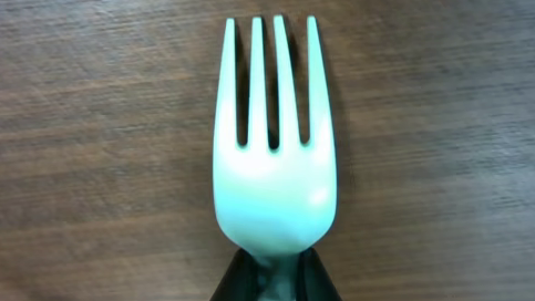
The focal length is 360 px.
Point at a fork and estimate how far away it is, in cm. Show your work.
Position in the image: (273, 182)
Opposite edges: (213, 175), (336, 175)
Apparent size = 336 - 213 = 123 px
Real size ≈ 2.7 cm
Depth = focal length × real size / apparent size = 360 × 2.7 / 123 = 7.9 cm
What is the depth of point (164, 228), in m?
0.09
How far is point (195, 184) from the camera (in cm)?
8.6
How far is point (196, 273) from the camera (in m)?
0.10
